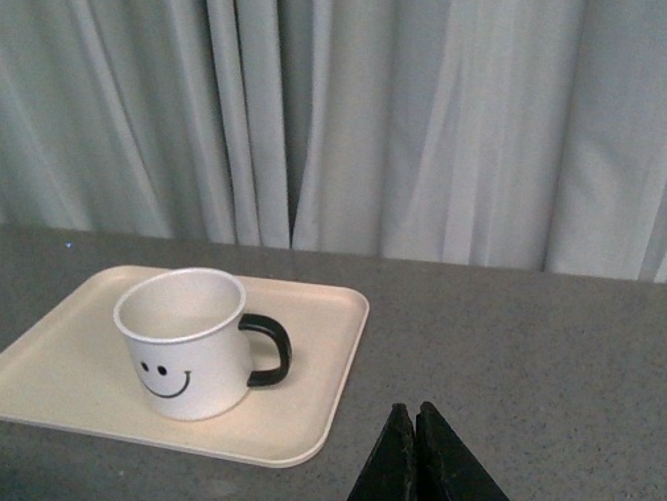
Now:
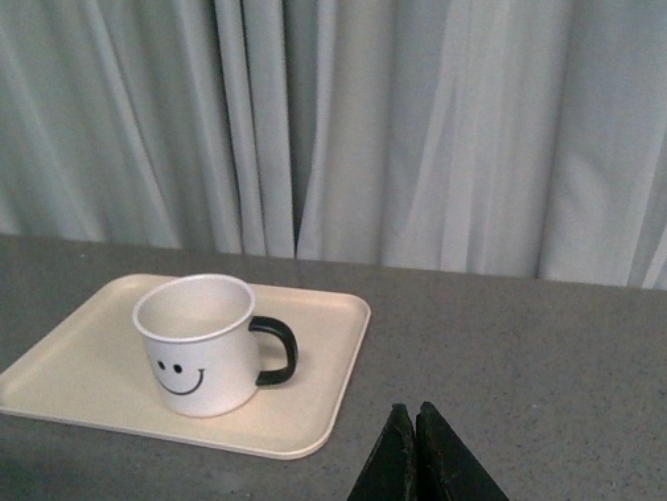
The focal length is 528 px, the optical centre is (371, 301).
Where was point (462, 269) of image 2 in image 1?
[466, 261]
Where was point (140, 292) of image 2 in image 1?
[126, 286]
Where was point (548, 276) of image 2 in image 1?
[556, 269]
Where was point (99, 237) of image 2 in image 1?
[86, 225]
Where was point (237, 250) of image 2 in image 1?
[230, 240]
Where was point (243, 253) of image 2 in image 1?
[237, 243]
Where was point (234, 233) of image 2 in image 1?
[227, 222]
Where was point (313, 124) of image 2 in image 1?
[309, 108]
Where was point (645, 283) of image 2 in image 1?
[657, 277]
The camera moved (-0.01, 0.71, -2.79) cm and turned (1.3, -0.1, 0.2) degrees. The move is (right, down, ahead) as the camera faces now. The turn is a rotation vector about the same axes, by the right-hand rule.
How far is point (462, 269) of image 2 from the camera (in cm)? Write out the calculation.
Same point in image 1: (466, 261)
Lens distortion: small
With the camera's turn undone = (466, 261) rotated by (-1.3, 0.1, -0.2) degrees = (467, 273)
Shift in x = 467 - 462 = 5 px, too small to triangulate
Estimated depth: about 64.3 cm
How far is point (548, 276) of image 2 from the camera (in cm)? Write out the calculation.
Same point in image 1: (556, 269)
Lens distortion: small
With the camera's turn undone = (556, 269) rotated by (-1.3, 0.1, -0.2) degrees = (557, 280)
Shift in x = 557 - 548 = 9 px, too small to triangulate
Estimated depth: about 62.7 cm
